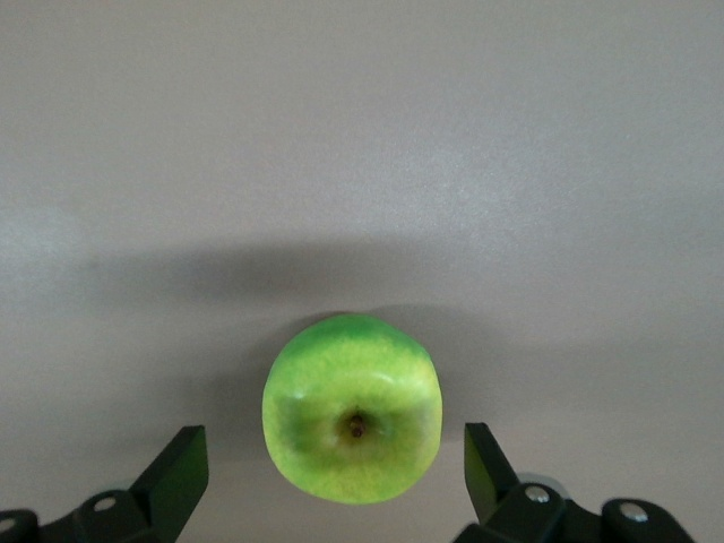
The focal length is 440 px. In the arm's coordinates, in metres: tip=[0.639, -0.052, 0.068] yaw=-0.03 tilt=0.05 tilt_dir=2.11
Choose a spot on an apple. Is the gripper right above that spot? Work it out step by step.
Apple: at (352, 390)
Spot straight below the gripper: (337, 422)
Error right in the image: about 0.006 m
Error up in the image: about 0.013 m
Image right, in the arm's axes = (cos(yaw), sin(yaw)) = (cos(-0.03), sin(-0.03)) = (1.000, -0.030)
Image up, in the arm's axes = (-sin(yaw), cos(yaw)) = (0.030, 1.000)
Move = error right * image right + error up * image up = 0.006 * (1.000, -0.030) + 0.013 * (0.030, 1.000) = (0.006, 0.013) m
Goal = tip + move = (0.639, -0.052) + (0.006, 0.013) = (0.645, -0.039) m
Distance to move = sqrt(0.006^2 + 0.013^2) = 0.014 m
Lined up (within 0.02 m)? 0.014 < 0.02, so yes
